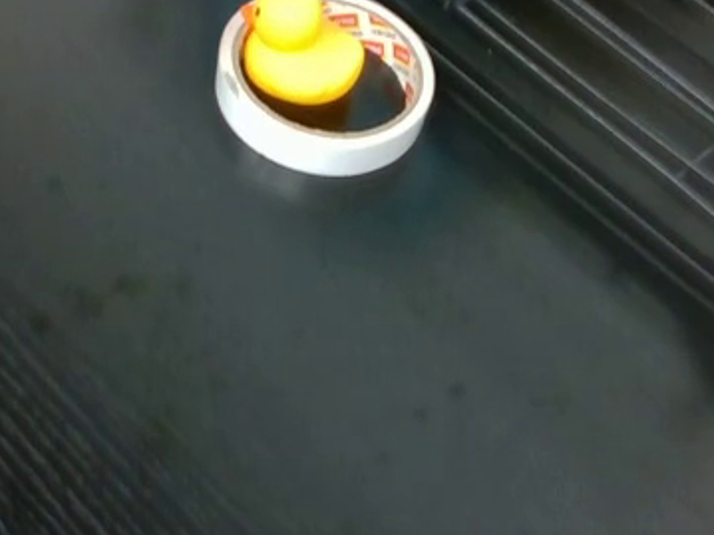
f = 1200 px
The point at (211, 424) appears at a camera distance of forty-three centimetres.
Along the camera's viewing axis, the point at (605, 353) is forty-eight centimetres out.
The point at (86, 241) is at a depth of forty-six centimetres.
The point at (201, 237) appears at a camera distance of forty-seven centimetres.
Measured from the camera, the point at (110, 156) is forty-nine centimetres away.
